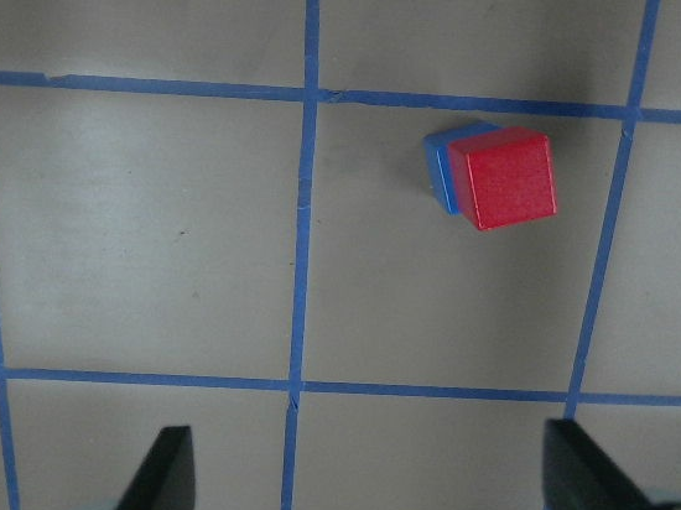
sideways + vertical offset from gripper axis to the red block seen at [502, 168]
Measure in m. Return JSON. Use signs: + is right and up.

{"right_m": 0.092, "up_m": 0.072}

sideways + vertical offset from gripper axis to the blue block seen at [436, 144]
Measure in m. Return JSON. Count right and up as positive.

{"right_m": 0.065, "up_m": 0.088}

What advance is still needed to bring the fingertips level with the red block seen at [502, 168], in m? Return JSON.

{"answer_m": 0.185}

